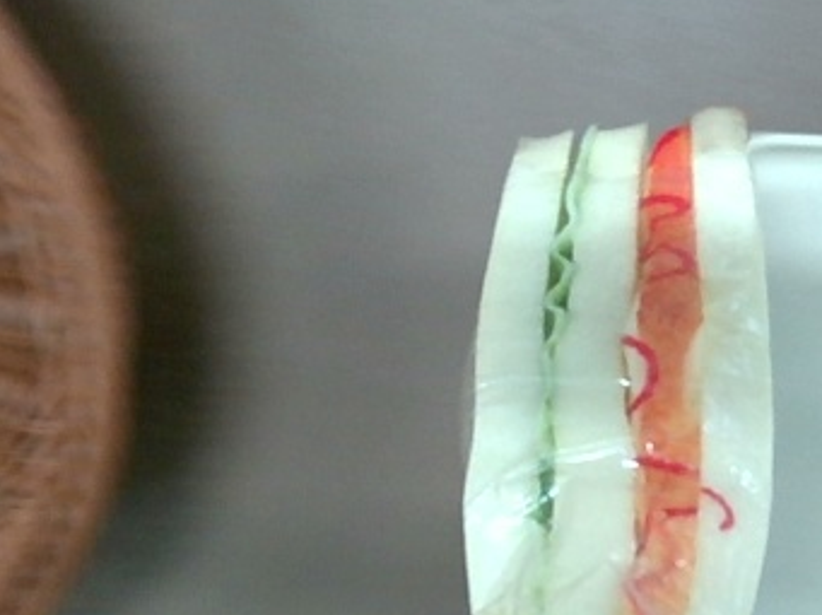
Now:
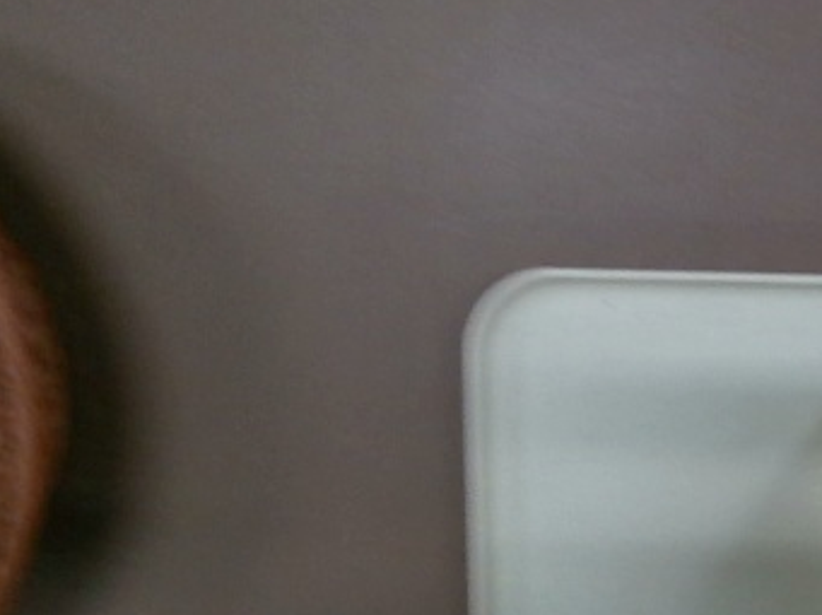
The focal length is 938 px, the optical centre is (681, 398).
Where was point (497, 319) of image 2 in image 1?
hidden
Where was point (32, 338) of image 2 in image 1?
[103, 215]
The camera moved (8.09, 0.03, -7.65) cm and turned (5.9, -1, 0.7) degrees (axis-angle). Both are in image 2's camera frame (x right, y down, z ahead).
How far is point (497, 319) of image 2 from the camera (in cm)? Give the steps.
Match in image 1: hidden, so can't triangulate
Depth by eye: about 37.0 cm
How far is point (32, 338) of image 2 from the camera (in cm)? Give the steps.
Match in image 1: (103, 215)
Lens distortion: small
Corrected for the turn = (103, 215) rotated by (-5.9, 1, -0.7) degrees = (132, 322)
Shift in x = 132 - 32 = 100 px
Pixels from centre = 132 - 681 = -549 px
Depth = (focal length * move right - pixels from centre * move ahead) / shift = (938 * 8.09 - (-549) * (-7.65)) / 100 = (7588.42 - 4199.85) / 100 = 3388.57 / 100 = 33.9 cm
